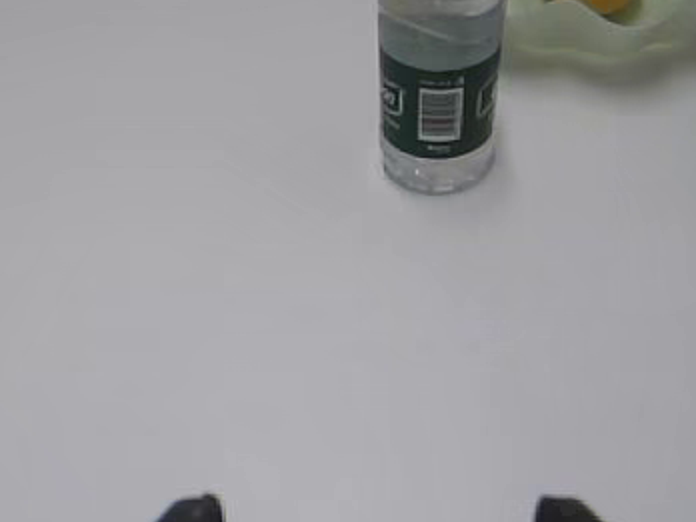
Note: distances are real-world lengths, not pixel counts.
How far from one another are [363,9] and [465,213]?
197 millimetres

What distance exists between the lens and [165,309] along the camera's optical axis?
458 millimetres

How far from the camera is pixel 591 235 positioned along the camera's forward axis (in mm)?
481

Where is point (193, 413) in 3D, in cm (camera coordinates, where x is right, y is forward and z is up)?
(-6.6, 41.6, -6.5)

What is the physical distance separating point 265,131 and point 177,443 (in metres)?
0.21

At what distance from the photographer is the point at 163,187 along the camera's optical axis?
51.8cm

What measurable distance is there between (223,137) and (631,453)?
0.28 m

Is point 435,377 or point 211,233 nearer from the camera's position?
point 435,377

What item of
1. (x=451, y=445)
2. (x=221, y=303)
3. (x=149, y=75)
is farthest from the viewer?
(x=149, y=75)

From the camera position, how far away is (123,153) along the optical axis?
0.54 metres

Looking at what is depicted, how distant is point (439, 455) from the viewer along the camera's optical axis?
0.40 meters

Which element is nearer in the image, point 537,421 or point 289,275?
point 537,421

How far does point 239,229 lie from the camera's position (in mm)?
494

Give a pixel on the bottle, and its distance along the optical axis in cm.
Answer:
(441, 51), 44.9 cm

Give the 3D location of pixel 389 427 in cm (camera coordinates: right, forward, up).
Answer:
(1.7, 40.7, -6.9)

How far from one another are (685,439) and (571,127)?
20.4 centimetres

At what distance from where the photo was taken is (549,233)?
483mm

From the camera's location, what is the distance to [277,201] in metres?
0.51
